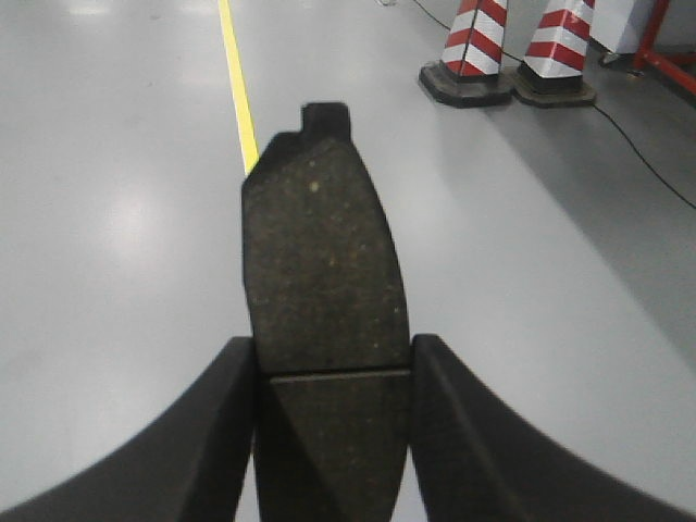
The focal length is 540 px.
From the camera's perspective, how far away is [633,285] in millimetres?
1591

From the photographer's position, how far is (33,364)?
125.0 centimetres

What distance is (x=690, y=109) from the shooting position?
248.2 cm

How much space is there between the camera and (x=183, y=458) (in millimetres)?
85

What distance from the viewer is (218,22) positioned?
9.503ft

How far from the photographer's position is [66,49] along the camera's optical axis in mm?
2550

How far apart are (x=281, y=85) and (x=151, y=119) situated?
0.599m

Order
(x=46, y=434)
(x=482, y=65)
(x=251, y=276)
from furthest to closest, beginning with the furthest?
(x=482, y=65), (x=46, y=434), (x=251, y=276)

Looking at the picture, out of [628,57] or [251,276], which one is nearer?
[251,276]

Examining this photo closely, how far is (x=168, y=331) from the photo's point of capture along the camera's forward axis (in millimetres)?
1340

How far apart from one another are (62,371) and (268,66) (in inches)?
68.54

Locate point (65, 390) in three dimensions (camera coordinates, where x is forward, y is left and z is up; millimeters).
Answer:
(1205, 599, -343)

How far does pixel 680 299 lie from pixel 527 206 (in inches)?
20.84

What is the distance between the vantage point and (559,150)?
2.150 meters

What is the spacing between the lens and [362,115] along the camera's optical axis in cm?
225.3

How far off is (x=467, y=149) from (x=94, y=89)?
156.3 centimetres

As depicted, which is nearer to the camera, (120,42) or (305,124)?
(305,124)

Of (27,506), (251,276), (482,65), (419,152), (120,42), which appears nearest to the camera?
(27,506)

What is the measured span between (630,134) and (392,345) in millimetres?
2535

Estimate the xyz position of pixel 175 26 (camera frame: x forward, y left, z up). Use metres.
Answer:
(2.826, 0.832, 1.110)

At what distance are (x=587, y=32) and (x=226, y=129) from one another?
1.594m

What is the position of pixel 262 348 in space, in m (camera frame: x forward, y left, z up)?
(0.118, 0.016, -0.025)

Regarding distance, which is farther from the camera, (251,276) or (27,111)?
(27,111)
